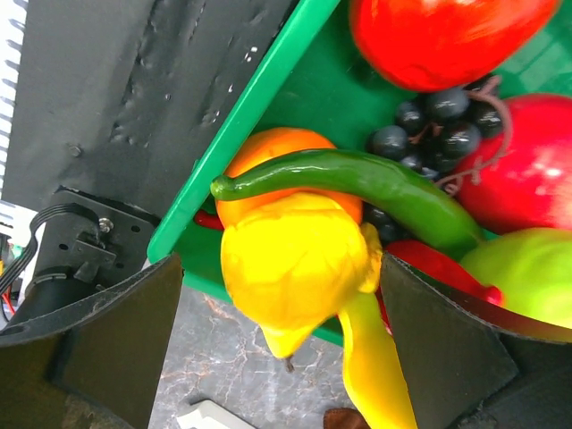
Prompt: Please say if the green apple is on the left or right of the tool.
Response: right

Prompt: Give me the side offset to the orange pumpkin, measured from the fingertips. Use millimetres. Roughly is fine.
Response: left: 8

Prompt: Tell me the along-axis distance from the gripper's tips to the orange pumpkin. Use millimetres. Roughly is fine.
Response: 54

